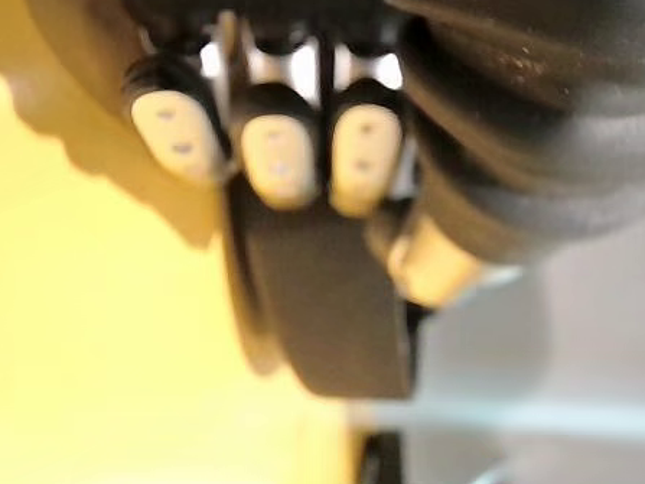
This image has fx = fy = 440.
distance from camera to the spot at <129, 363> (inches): 4
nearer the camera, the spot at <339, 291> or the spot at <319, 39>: spot at <319, 39>
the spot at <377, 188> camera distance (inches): 3
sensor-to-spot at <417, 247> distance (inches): 3
